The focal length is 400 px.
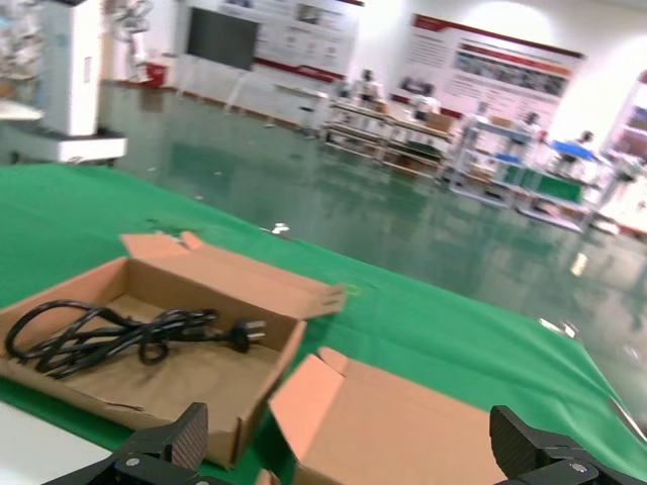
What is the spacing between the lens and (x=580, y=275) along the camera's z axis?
4076mm

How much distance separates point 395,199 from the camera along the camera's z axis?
4.86 m

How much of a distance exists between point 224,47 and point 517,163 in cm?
482.9

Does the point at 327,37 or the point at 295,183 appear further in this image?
the point at 327,37

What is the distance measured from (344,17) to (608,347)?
214.85 inches

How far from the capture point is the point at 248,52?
20.426 ft

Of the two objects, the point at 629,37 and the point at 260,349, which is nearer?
the point at 260,349

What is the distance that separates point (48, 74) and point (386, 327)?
9.656 feet

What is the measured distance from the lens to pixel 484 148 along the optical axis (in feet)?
19.41

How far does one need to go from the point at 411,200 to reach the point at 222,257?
4.55 m

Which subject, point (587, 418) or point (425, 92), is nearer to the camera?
point (587, 418)

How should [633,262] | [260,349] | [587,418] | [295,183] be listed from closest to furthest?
1. [260,349]
2. [587,418]
3. [295,183]
4. [633,262]

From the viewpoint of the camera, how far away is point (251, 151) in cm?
509.6

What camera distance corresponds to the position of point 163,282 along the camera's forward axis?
1.630 feet

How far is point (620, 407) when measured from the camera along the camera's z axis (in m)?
0.56

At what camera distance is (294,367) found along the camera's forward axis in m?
0.46

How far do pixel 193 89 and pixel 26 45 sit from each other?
97.95 inches

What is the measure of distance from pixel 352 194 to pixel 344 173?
33.04 inches

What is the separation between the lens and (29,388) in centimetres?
34.6

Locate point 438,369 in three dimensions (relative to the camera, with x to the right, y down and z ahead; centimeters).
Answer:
(15.6, 17.2, 54.6)

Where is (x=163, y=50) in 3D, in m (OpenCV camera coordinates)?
(-2.634, -3.171, 6.370)

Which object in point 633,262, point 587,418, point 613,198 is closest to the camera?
point 587,418

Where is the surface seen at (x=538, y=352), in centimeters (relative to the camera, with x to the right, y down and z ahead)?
(36.0, 18.1, 66.5)
